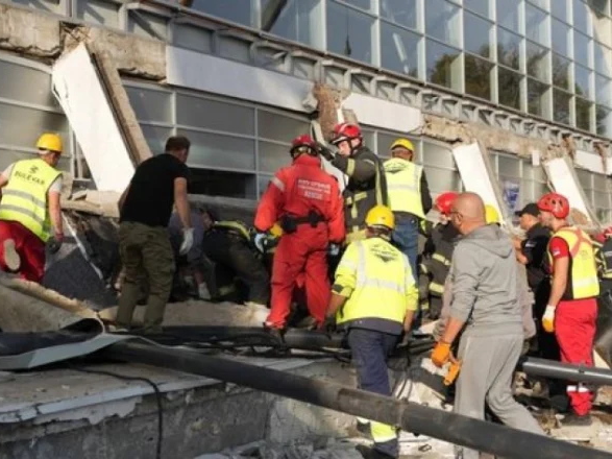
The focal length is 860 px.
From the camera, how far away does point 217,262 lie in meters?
8.60

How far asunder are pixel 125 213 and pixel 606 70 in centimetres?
2521

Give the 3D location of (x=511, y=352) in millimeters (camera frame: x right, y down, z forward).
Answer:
(1413, 843, 5951)

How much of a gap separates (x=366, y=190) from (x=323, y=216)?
0.69 metres

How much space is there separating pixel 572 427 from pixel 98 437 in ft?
15.0

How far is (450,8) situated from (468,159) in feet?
11.8

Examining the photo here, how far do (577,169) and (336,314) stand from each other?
68.8 feet

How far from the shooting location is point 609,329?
935 cm

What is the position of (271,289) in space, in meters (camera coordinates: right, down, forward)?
(-0.31, 0.55, 7.87)

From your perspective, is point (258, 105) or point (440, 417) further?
point (258, 105)

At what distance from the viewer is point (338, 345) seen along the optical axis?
21.4ft

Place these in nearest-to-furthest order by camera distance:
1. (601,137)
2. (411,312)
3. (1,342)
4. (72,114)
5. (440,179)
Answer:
(1,342), (411,312), (72,114), (440,179), (601,137)

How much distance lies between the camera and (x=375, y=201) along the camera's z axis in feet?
25.6

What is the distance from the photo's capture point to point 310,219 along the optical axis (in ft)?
23.8

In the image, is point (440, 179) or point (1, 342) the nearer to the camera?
point (1, 342)

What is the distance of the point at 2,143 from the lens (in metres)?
10.3

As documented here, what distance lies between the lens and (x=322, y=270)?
7376 millimetres

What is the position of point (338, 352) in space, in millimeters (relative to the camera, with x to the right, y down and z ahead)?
(244, 925, 6521)

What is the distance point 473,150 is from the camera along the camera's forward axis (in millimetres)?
19807

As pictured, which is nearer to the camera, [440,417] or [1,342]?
[440,417]

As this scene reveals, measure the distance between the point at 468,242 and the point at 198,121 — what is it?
7.81 metres

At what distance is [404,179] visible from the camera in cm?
825

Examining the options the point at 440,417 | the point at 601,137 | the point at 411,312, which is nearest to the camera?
the point at 440,417
